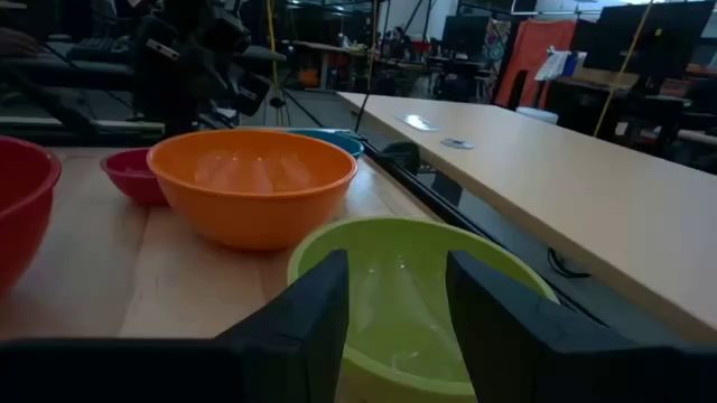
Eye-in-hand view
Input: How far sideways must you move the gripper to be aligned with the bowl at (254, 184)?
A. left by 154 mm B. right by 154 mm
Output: A
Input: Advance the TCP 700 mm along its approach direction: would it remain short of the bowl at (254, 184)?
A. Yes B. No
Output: B
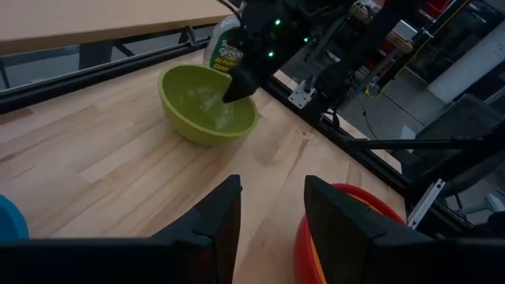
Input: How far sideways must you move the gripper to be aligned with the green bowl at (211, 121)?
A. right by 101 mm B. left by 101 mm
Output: B
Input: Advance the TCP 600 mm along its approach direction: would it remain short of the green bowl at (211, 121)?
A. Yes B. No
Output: B
